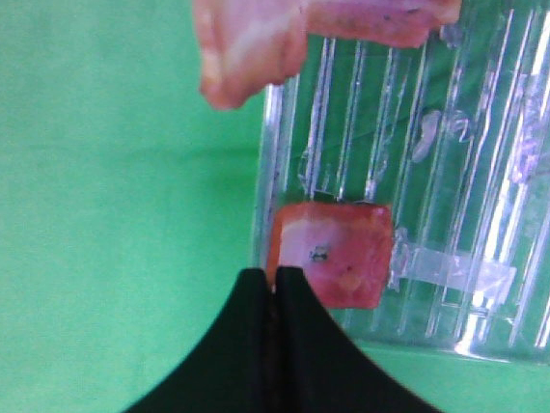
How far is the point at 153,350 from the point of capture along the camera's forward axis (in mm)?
206

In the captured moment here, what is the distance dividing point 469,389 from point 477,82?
0.13 meters

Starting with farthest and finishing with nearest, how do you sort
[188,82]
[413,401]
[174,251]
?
[174,251] → [188,82] → [413,401]

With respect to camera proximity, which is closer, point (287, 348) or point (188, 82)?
point (287, 348)

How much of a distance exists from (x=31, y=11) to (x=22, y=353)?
141 mm

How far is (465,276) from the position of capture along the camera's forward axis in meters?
0.19

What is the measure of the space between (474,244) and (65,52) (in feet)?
0.54

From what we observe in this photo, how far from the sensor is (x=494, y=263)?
0.19 meters

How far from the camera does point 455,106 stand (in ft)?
0.54

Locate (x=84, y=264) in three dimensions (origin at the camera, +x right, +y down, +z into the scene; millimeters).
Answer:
(-76, 23, 193)

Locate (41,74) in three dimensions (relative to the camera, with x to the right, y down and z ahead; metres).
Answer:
(-0.083, -0.047, 0.167)

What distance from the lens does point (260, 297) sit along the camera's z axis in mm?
101

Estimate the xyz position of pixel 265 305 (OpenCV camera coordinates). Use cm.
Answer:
(-0.2, 2.1, 10.3)

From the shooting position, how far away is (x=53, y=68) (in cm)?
16.6

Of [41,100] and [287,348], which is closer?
[287,348]

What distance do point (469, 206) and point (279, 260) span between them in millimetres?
73

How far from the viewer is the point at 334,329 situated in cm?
8.9

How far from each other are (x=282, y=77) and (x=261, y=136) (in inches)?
2.76

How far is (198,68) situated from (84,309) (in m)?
0.11

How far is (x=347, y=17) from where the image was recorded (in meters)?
0.15

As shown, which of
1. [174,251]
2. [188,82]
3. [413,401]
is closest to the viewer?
[413,401]

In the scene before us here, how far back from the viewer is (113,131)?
0.17 meters

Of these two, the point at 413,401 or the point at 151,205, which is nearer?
the point at 413,401
